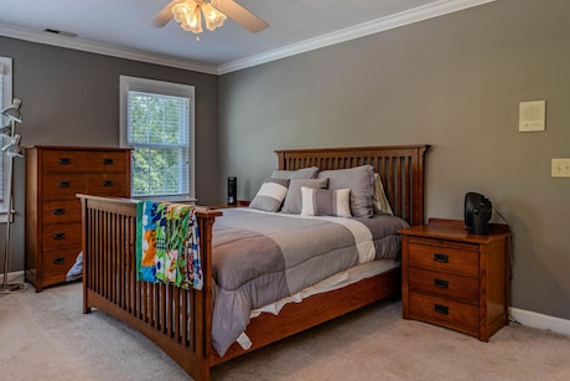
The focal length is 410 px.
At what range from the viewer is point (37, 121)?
3.91 meters

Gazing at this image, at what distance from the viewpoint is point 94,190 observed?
3.90 metres

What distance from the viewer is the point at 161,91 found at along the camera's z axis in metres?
4.87

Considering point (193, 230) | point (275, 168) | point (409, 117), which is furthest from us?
point (275, 168)

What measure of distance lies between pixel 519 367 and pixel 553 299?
0.77 metres

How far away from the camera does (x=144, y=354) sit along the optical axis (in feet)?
8.10

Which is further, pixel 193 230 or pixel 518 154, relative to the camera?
pixel 518 154

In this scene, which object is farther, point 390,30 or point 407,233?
point 390,30

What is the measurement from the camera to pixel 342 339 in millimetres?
2763

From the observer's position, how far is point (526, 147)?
9.87 ft

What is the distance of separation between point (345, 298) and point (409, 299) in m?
0.53

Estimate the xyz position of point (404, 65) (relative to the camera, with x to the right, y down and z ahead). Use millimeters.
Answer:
(1040, -1098, 3619)

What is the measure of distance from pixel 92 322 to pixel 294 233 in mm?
1607

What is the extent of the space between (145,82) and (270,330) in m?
3.46

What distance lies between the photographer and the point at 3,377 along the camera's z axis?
2.15 metres

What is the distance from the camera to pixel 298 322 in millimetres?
2565

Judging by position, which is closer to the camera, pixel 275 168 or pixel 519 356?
pixel 519 356

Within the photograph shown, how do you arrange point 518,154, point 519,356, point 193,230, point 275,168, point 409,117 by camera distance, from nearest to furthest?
point 193,230, point 519,356, point 518,154, point 409,117, point 275,168

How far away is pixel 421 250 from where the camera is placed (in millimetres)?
3037

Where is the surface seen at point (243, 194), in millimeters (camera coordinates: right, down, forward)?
(-534, 42, 5239)

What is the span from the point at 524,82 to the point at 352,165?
1.55 meters

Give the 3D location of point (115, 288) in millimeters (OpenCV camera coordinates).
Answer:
(-1145, 658, 2770)

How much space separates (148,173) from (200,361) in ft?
10.5
